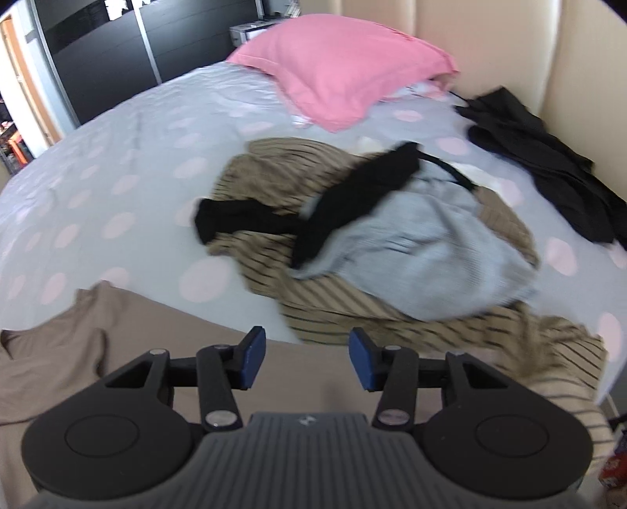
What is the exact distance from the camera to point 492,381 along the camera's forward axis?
0.220 ft

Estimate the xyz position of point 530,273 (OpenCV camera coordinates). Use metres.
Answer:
(0.205, 0.008, 0.215)

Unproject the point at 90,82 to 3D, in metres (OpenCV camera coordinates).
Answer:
(-1.632, -1.364, 1.430)

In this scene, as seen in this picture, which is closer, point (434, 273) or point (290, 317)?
point (434, 273)

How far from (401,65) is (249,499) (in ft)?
2.548

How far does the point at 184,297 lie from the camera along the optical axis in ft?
1.176

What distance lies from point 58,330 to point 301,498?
50.6 centimetres

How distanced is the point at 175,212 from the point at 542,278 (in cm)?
57.9

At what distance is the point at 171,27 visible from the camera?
142.9 cm

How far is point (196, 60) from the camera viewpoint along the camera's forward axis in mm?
1698

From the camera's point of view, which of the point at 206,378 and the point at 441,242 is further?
the point at 441,242

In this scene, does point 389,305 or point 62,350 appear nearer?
point 389,305

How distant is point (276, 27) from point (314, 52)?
0.302m

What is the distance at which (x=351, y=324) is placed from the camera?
10.84 inches

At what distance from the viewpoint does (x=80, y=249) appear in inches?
17.86

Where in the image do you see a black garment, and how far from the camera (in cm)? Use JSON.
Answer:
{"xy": [540, 168], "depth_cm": 38.6}

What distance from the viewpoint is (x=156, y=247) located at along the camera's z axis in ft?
1.388

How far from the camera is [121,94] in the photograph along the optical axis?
5.368ft
